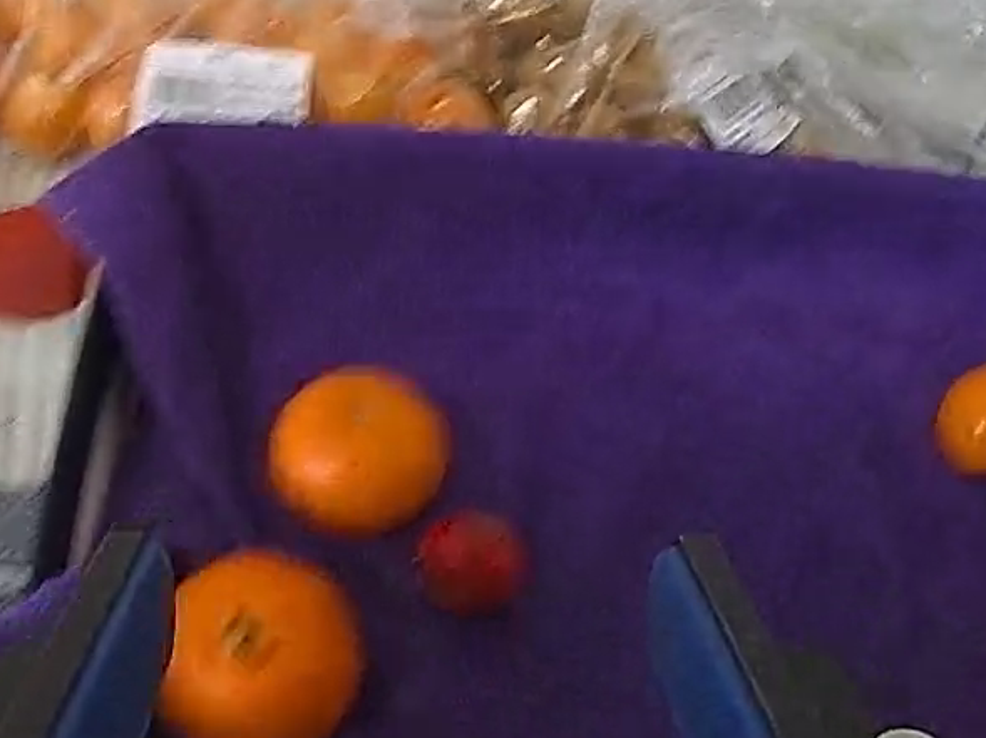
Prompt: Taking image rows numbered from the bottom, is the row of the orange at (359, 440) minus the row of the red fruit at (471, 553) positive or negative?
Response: positive

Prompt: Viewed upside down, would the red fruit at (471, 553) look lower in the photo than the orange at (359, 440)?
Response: no

